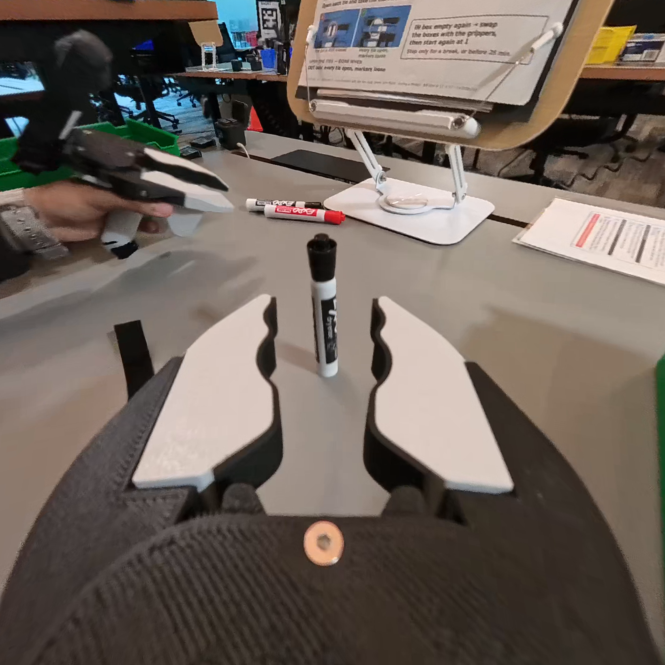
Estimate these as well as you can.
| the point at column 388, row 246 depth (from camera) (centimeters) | 41.9 |
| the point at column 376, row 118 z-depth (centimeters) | 35.2 |
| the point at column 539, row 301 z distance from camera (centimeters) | 33.2 |
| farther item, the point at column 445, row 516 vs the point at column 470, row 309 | point at column 470, row 309 |
